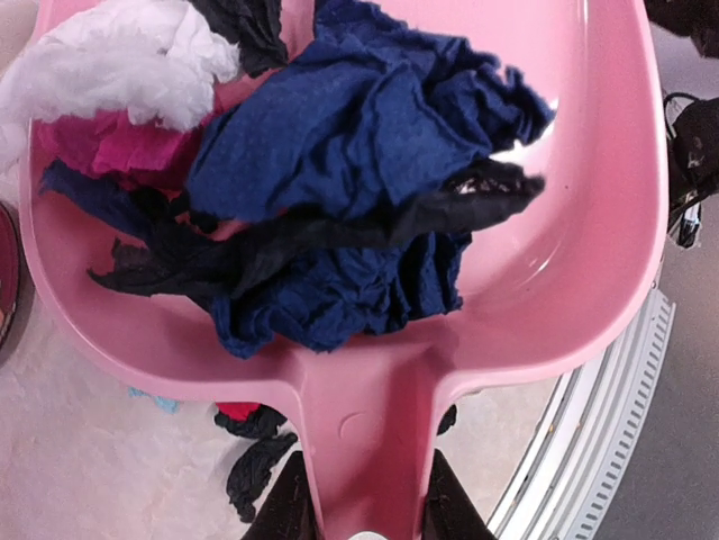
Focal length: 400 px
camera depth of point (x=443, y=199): 2.6 in.
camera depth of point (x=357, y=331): 3.1 in.
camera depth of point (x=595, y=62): 3.2 in.
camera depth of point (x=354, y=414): 2.8 in.
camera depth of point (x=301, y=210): 2.5 in.
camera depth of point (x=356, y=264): 2.8 in.
